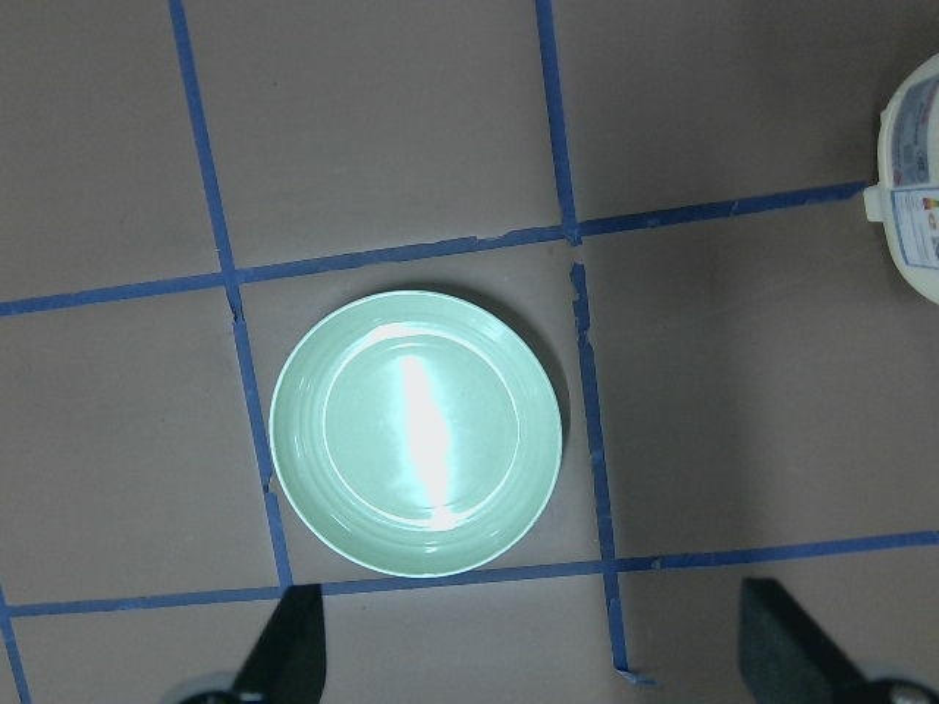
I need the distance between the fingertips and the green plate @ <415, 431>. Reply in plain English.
The distance from the fingertips to the green plate @ <415, 431> is 329 mm.
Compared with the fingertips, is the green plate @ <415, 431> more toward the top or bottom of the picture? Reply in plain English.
The green plate @ <415, 431> is closer to the top edge than the fingertips.
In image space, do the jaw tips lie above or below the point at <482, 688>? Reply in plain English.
In the image, the jaw tips are above the point at <482, 688>.
